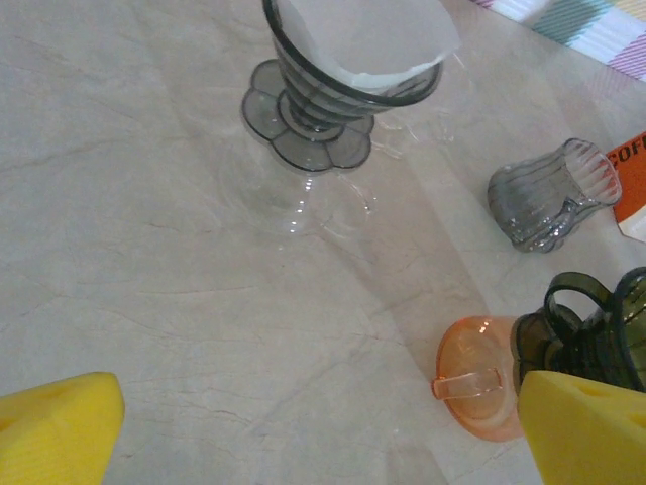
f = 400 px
[request] With a gradient filter shading the upper part of the frame, which of the grey dripper at 308,112 or the orange dripper at 469,379 receives heavier shading?
[reply] the grey dripper
[request] If the orange dripper at 469,379 tows the grey dripper at 308,112 behind it, which way is the pair heading in the image, left or right?
[reply] right
[request] To drag the orange dripper at 469,379 away from the grey dripper at 308,112, should I pull it rightward in the picture?
[reply] yes
[request] After turning the picture upside down, would the orange dripper at 469,379 end up nearer the top edge than the grey dripper at 308,112?
[reply] yes
